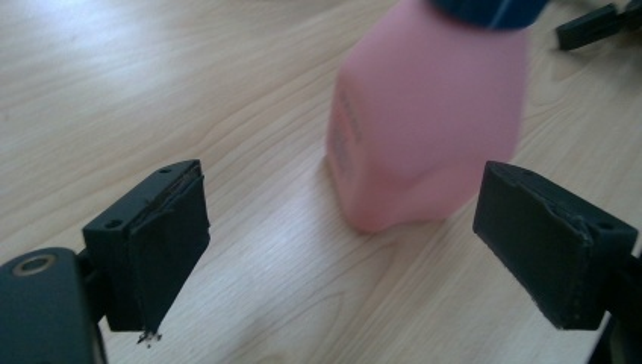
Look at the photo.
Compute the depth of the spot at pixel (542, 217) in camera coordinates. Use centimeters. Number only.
7.3
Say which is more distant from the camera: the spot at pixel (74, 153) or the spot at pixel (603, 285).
spot at pixel (74, 153)
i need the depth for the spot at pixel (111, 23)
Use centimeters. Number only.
25.1
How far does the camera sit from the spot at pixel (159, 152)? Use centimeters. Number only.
19.3
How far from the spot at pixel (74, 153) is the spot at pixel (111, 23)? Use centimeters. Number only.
12.5
